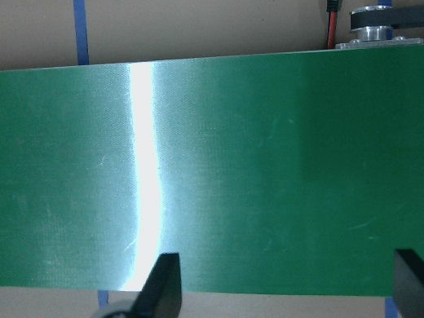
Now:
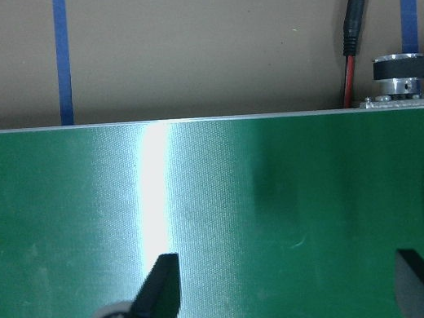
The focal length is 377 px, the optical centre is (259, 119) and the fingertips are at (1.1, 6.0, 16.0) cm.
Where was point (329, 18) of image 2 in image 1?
out of view
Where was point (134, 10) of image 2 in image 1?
out of view
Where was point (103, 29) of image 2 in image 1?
out of view
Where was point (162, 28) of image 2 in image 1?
out of view
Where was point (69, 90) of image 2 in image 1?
[85, 42]
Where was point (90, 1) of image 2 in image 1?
out of view
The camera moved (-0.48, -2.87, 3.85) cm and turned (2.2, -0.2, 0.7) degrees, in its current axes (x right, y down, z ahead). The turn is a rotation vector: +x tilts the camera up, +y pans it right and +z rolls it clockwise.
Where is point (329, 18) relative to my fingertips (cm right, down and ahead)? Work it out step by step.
In image 1: out of view, so can't triangulate
Estimated depth ≈ 24.9 cm
Right of the camera = (x - centre x) × depth / focal length = (329 - 259) × 24.9 / 377 = 4.6 cm
Down from the camera = (y - centre y) × depth / focal length = (18 - 119) × 24.9 / 377 = -6.7 cm
Offset = (right, down, depth) - fingertips = (4.6, -6.7, 24.9) - (1.1, 6.0, 16.0) = (3.5, -12.7, 8.9) cm
Between the fingers? no
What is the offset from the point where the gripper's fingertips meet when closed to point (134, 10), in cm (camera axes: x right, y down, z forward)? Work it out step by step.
In image 1: out of view, so can't triangulate
Estimated depth ≈ 26.7 cm
Right of the camera = (x - centre x) × depth / focal length = (134 - 259) × 26.7 / 377 = -8.9 cm
Down from the camera = (y - centre y) × depth / focal length = (10 - 119) × 26.7 / 377 = -7.7 cm
Offset = (right, down, depth) - fingertips = (-8.9, -7.7, 26.7) - (1.1, 6.0, 16.0) = (-10.0, -13.7, 10.7) cm
Between the fingers? no
